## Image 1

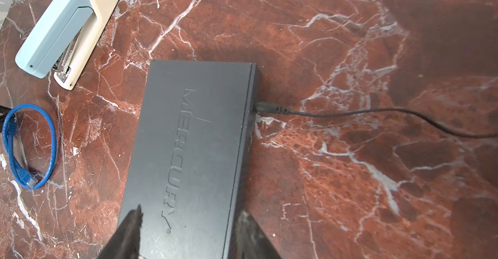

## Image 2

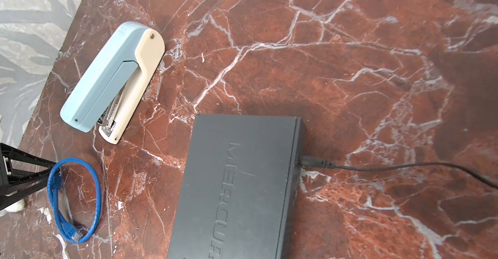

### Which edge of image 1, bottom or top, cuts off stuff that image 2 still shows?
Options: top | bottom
top

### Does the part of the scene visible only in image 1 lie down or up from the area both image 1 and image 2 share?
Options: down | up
down

